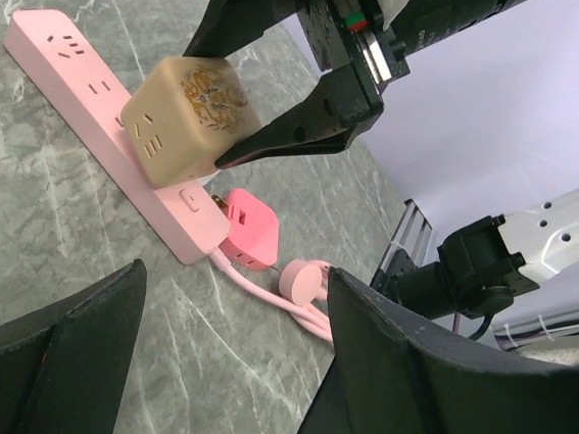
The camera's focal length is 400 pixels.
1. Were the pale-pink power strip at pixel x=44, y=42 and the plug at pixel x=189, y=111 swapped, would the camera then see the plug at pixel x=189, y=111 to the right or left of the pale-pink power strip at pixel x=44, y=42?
left
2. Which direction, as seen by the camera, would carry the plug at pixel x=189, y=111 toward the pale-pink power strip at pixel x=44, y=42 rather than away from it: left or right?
left
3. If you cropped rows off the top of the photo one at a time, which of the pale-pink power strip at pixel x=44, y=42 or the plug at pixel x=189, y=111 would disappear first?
the pale-pink power strip
